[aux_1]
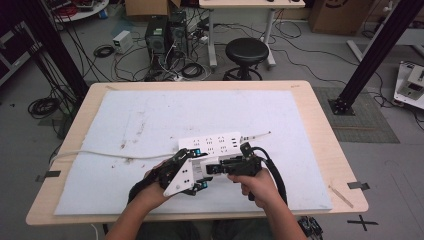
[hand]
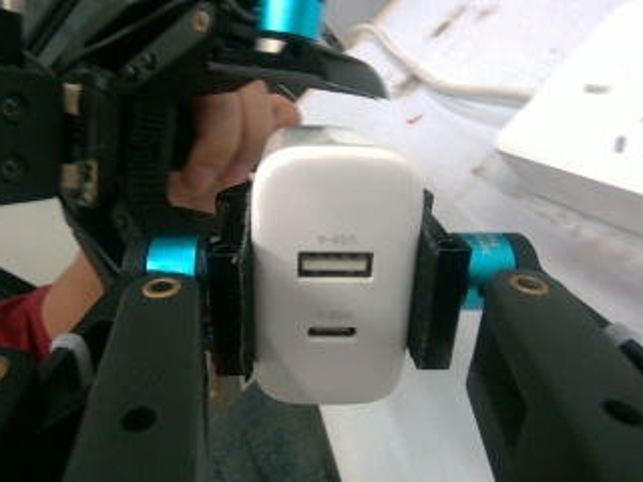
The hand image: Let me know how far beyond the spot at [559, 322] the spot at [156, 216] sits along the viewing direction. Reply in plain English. The front-to-back separation from the spot at [559, 322] back to the spot at [156, 216] is 0.082 m.
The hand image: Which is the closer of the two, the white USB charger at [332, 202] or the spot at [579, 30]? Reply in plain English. Of the white USB charger at [332, 202] and the spot at [579, 30], the lower depth value goes to the white USB charger at [332, 202].
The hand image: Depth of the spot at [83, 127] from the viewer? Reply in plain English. The camera sees the spot at [83, 127] at a depth of 0.149 m.
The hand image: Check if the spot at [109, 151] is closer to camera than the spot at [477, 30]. Yes
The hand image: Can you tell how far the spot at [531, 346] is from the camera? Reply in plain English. Along the camera's viewing axis, the spot at [531, 346] is 0.064 m out.
